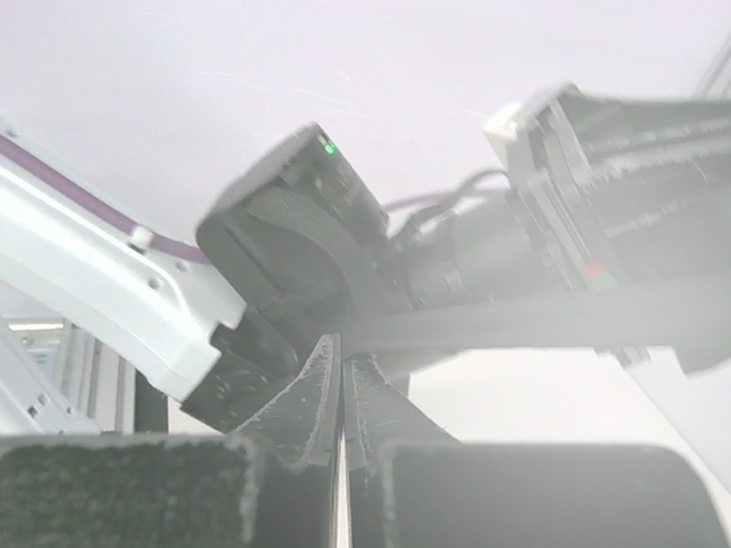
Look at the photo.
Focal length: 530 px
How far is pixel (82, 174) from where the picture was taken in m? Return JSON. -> {"result_m": 0.540}
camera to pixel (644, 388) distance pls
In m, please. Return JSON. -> {"result_m": 0.797}
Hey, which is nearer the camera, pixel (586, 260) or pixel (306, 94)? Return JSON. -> {"result": "pixel (586, 260)"}
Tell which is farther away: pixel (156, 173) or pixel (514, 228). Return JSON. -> {"result": "pixel (156, 173)"}
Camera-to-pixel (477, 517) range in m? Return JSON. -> {"result_m": 0.031}
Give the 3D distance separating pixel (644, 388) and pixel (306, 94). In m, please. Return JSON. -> {"result_m": 0.649}
